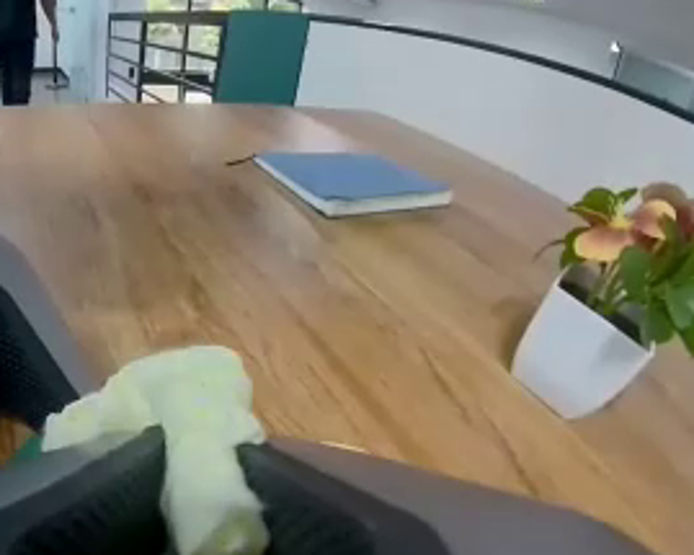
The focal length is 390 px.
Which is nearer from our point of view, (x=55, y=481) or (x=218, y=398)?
(x=55, y=481)

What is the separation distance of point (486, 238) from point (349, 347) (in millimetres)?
277

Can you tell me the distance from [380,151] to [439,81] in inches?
14.19

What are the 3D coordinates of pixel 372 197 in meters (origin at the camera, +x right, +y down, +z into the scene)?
(0.028, -0.081, 0.410)

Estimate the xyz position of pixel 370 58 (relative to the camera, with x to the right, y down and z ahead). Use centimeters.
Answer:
(9.0, -57.0, 97.9)

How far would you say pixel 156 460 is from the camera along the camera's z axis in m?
0.087

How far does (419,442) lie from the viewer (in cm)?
19.6

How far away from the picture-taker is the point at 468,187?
0.610 m

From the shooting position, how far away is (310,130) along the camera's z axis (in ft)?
2.149

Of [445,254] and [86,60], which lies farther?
[86,60]

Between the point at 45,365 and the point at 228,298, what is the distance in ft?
0.436

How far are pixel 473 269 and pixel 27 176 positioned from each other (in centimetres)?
42.5

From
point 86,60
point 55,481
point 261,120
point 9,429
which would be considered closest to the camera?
point 55,481

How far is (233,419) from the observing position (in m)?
0.099

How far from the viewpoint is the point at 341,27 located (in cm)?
101.1

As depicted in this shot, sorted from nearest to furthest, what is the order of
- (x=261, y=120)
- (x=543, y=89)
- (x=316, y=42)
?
1. (x=261, y=120)
2. (x=543, y=89)
3. (x=316, y=42)

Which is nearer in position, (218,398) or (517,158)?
(218,398)

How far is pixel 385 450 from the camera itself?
18.6 cm

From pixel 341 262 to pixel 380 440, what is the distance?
0.154m

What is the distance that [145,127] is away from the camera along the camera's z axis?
463 millimetres

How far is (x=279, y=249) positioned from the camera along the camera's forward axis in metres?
0.300

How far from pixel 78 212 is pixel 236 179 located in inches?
6.85

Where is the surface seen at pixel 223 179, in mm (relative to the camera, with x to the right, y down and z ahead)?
(-123, -101, 379)
